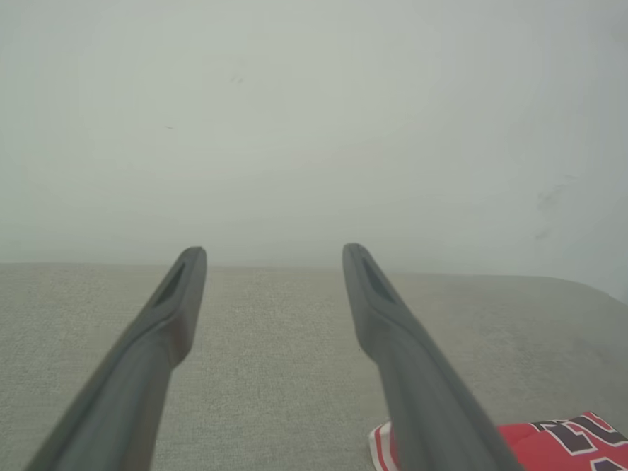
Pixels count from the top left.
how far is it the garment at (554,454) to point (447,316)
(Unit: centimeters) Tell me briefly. The Euclidean distance from the garment at (554,454) to point (447,316) measures 19.1 cm.
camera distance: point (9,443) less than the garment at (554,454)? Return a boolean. true
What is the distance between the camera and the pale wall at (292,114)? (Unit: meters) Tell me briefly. The z-distance from the camera to the pale wall at (292,114) is 0.610 m.
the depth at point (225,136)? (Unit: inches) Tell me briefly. The z-distance from the camera to point (225,136) is 23.5 in.
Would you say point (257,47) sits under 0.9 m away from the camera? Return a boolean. true
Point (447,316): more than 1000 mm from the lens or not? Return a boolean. false
